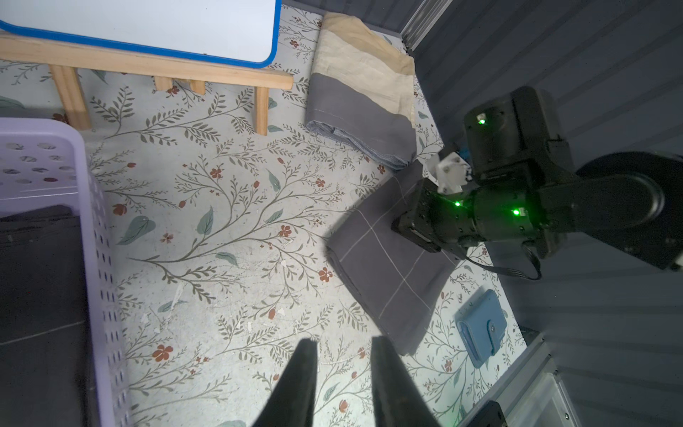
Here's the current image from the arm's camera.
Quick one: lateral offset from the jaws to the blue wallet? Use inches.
right 9.3in
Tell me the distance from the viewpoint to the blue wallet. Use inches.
around 15.6in
